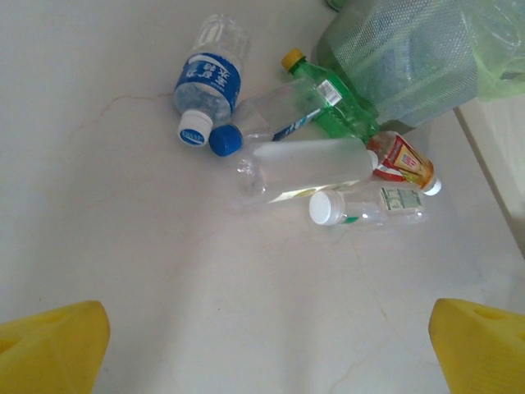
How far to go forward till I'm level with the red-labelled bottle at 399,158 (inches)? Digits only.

14

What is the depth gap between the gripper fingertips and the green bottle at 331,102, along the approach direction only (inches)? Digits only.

14

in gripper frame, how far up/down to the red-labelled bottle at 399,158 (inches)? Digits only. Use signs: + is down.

+3

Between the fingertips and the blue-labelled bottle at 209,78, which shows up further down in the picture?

the fingertips

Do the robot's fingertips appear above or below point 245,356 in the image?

above

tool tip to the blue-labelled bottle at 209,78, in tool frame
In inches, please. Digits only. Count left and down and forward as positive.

+2, -2, +10

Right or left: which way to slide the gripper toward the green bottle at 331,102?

right

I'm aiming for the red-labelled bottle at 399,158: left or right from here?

right

